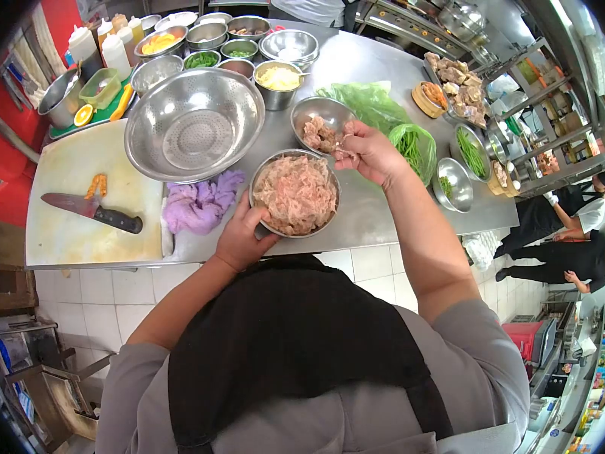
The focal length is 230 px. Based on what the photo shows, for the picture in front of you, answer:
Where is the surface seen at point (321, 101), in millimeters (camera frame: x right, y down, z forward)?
(40, -284, 471)

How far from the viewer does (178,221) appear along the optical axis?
408mm

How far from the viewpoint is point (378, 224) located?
0.54 meters

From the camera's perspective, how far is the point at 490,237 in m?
1.21

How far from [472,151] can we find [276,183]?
0.73 metres

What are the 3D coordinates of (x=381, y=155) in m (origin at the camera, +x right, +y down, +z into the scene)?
(0.121, -0.111, 0.332)

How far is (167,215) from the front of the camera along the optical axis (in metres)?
0.38

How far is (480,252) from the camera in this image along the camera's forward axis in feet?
3.80

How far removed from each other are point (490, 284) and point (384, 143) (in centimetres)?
229.2

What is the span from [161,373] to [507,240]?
206.6cm

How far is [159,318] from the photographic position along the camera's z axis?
0.26 m

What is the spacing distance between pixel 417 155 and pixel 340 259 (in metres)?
0.88

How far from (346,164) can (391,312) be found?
26.5cm

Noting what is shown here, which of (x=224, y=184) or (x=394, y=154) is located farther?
(x=224, y=184)

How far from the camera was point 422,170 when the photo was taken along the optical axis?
0.60 m

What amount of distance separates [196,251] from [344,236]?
12.57 inches

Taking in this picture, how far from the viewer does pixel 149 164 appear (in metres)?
0.35

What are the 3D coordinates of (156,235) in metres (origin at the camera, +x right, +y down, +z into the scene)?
(-0.283, 0.014, 0.388)

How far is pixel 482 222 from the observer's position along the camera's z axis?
0.98m
